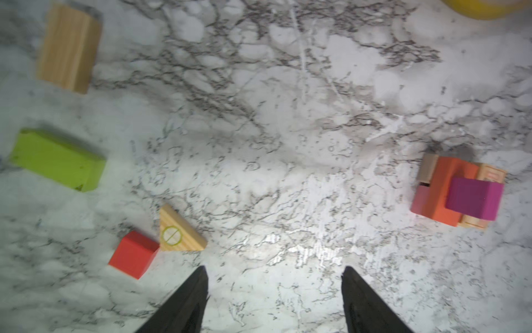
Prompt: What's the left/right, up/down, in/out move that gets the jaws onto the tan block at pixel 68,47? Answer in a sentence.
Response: In gripper coordinates, the offset from the fingertips to the tan block at pixel 68,47 is 16.7 centimetres to the left, 10.4 centimetres up and 12.0 centimetres forward.

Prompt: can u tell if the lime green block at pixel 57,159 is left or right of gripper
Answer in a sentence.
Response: With the gripper as reference, the lime green block at pixel 57,159 sits to the left.

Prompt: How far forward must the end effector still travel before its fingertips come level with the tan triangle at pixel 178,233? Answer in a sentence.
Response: For the fingertips to be even with the tan triangle at pixel 178,233, the arm must advance 7.2 centimetres.

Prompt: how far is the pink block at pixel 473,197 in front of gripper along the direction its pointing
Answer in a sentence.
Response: The approach-axis offset between the TCP and the pink block at pixel 473,197 is 6.9 centimetres.

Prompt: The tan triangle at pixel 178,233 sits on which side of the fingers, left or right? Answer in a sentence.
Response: With respect to the fingers, the tan triangle at pixel 178,233 is located on the left.

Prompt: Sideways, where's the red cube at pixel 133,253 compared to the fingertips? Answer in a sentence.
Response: The side offset from the fingertips to the red cube at pixel 133,253 works out to 12.9 centimetres to the left.

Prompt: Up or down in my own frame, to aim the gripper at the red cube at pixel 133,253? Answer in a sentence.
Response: To aim directly at the red cube at pixel 133,253, the end effector must shift, in its own frame, down.

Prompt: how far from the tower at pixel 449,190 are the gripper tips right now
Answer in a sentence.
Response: The straight-line distance between the gripper tips and the tower at pixel 449,190 is 19.4 centimetres.

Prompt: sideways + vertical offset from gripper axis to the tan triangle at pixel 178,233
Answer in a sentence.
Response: To center the tan triangle at pixel 178,233 on the tool axis, the gripper moves 8.9 centimetres to the left and 4.0 centimetres down.

